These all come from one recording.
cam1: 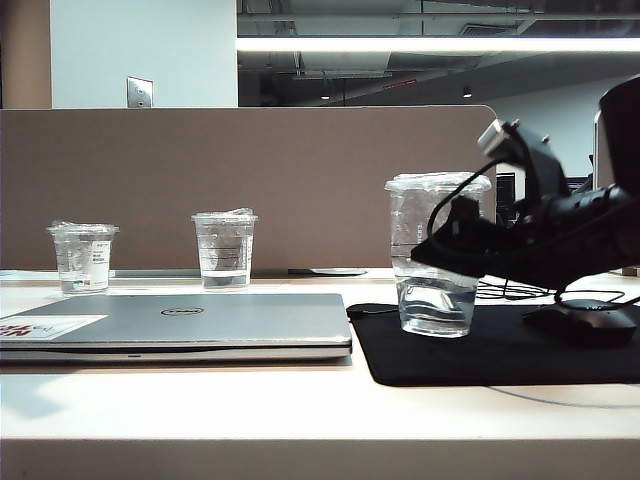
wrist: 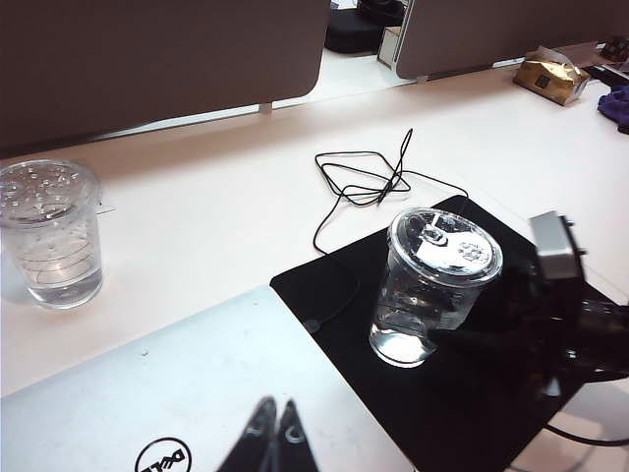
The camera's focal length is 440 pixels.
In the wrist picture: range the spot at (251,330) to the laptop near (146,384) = 4.0in
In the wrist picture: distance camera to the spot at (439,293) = 13.9in
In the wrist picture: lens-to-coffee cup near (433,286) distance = 13.7in
